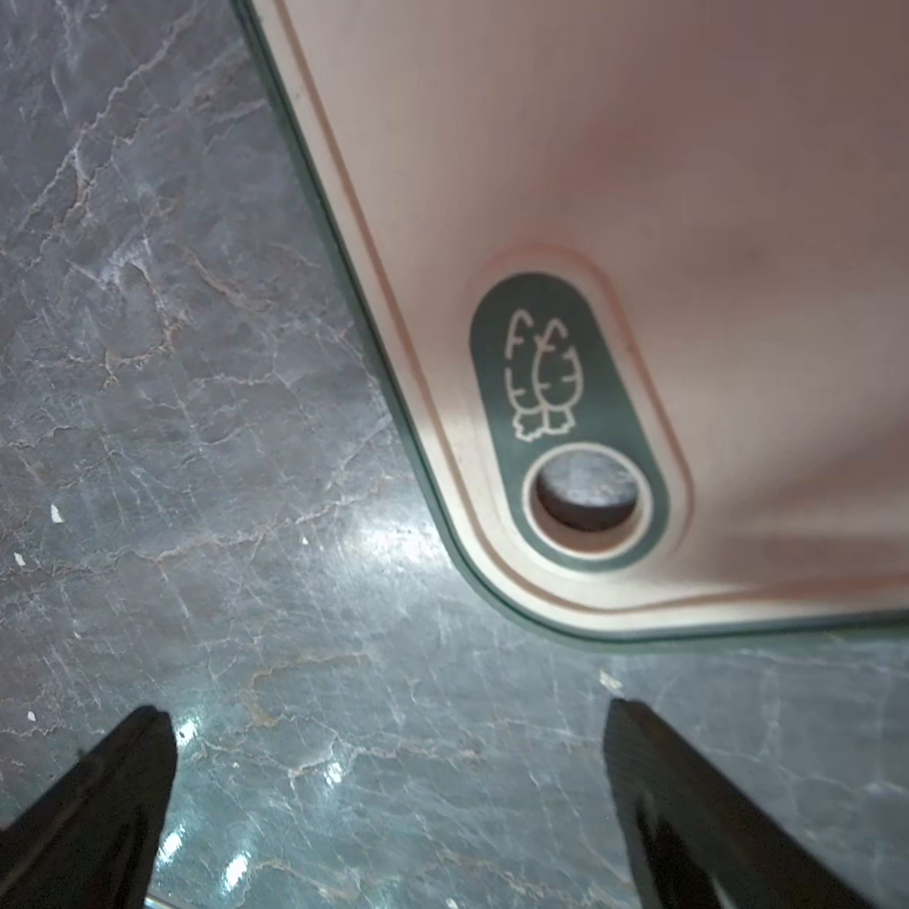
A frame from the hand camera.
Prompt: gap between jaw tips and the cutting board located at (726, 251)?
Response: 10.3 centimeters

